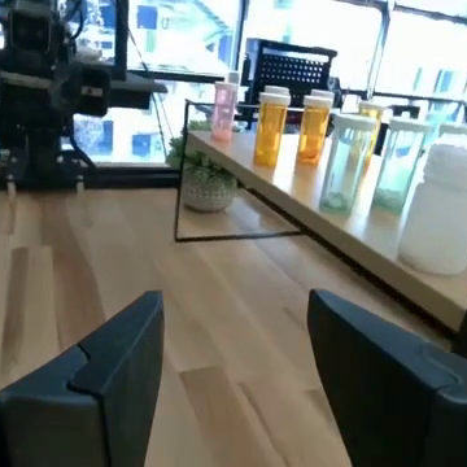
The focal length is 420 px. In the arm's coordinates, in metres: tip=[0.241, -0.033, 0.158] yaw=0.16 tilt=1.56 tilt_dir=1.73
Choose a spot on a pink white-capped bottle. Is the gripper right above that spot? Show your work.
Pink white-capped bottle: pixel (225, 88)
Spot straight below the gripper: below the picture
Offset right in the picture ≈ 0.010 m
Offset up in the picture ≈ 0.379 m
Picture right, in the arm's axes = (cos(yaw), sin(yaw)) = (cos(0.16), sin(0.16)) = (0.987, 0.159)
Picture up, in the arm's axes = (-sin(yaw), cos(yaw)) = (-0.159, 0.987)
Move = offset right * picture right + offset up * picture up = 0.010 * (0.987, 0.159) + 0.379 * (-0.159, 0.987) = (-0.050, 0.376) m
Goal = tip + move = (0.241, -0.033) + (-0.050, 0.376) = (0.191, 0.343) m
Length of the move = sqrt((-0.050)^2 + 0.376^2) = 0.379 m
Lined up (within 0.02 m)? 0.379 >= 0.02, so no
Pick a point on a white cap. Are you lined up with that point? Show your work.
White cap: pixel (279, 99)
Spot straight below the gripper: below the picture
Offset right in the picture ≈ 0.052 m
Offset up in the picture ≈ 0.276 m
Picture right, in the arm's axes = (cos(yaw), sin(yaw)) = (cos(0.16), sin(0.16)) = (0.987, 0.159)
Picture up, in the arm's axes = (-sin(yaw), cos(yaw)) = (-0.159, 0.987)
Move = offset right * picture right + offset up * picture up = 0.052 * (0.987, 0.159) + 0.276 * (-0.159, 0.987) = (0.007, 0.281) m
Goal = tip + move = (0.241, -0.033) + (0.007, 0.281) = (0.248, 0.248) m
Length of the move = sqrt(0.007^2 + 0.281^2) = 0.281 m
Lined up (within 0.02 m)? 0.281 >= 0.02, so no
